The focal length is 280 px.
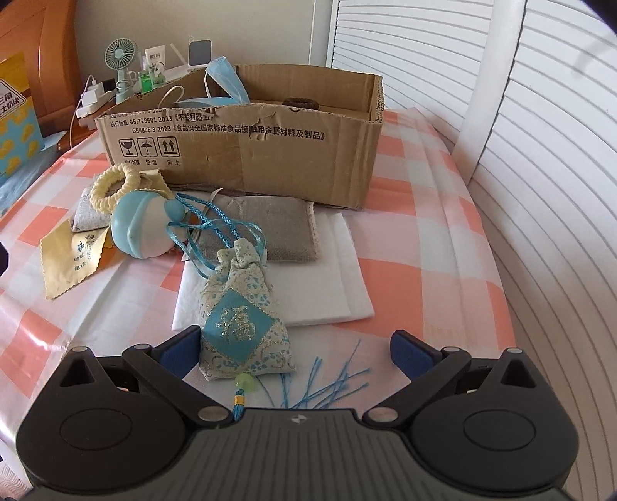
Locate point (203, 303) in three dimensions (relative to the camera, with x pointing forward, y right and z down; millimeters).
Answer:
(142, -49, 20)

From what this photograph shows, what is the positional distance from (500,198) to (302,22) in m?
0.920

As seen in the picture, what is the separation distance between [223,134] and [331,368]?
176 mm

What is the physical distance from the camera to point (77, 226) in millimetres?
200

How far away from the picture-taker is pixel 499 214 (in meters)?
0.287

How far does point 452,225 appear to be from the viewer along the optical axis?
223 mm

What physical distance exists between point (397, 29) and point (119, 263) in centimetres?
65.5

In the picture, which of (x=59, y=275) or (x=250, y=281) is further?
(x=59, y=275)

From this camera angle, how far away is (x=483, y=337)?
15.3 centimetres

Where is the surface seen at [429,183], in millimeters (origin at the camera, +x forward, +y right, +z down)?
(266, 135, -84)

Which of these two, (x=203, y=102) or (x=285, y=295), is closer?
(x=285, y=295)

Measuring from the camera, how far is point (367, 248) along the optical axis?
19.8 cm

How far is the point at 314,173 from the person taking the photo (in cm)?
20.4

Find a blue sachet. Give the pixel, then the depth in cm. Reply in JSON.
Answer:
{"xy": [243, 312], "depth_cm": 13.5}

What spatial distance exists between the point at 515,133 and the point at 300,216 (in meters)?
0.274

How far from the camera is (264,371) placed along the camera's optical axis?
0.134 m

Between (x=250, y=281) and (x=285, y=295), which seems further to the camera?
(x=285, y=295)

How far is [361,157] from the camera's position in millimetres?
186
